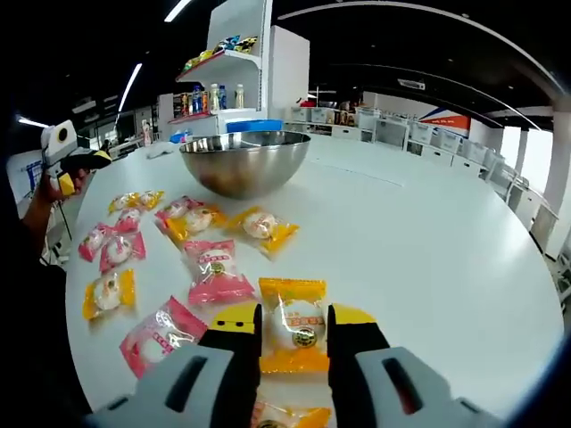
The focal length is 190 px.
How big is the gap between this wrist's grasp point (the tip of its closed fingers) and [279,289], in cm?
2.1

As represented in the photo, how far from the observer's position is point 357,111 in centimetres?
191.8

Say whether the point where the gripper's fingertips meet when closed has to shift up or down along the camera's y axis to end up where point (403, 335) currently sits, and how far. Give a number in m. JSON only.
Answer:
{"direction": "down", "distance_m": 0.033}

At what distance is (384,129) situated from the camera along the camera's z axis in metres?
1.88

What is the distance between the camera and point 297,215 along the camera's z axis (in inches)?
9.58

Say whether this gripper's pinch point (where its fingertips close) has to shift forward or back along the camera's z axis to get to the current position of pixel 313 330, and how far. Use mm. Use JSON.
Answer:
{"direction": "back", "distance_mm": 30}

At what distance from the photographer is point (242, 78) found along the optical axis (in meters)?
0.99

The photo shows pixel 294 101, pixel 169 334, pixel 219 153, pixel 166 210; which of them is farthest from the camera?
pixel 294 101

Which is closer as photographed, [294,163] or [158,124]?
[294,163]

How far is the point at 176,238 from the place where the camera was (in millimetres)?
188

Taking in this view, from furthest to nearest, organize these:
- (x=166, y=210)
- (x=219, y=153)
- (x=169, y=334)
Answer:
1. (x=166, y=210)
2. (x=219, y=153)
3. (x=169, y=334)

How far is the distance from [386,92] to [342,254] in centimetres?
727.2

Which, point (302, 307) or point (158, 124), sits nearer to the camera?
point (302, 307)

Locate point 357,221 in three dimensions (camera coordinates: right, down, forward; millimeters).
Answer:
(82, 9, 233)

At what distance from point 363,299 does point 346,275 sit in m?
0.03

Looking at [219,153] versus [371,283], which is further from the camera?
[219,153]

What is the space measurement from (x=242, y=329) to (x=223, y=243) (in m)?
0.12

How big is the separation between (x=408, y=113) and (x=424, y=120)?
138.5 centimetres

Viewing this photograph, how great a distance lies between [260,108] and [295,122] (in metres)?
1.76

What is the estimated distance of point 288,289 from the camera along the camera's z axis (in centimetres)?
12.8

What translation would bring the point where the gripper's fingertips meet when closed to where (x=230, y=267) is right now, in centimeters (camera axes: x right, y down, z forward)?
(-6.2, -1.2, 1.5)

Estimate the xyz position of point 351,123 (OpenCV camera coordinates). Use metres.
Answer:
(0.768, -1.204, 2.192)

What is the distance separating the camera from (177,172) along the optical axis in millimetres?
420

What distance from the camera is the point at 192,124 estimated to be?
98.7cm

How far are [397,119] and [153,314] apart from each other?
2393 mm

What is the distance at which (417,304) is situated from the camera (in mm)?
121

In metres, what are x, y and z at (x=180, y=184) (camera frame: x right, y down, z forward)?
(-0.239, -0.065, 0.344)
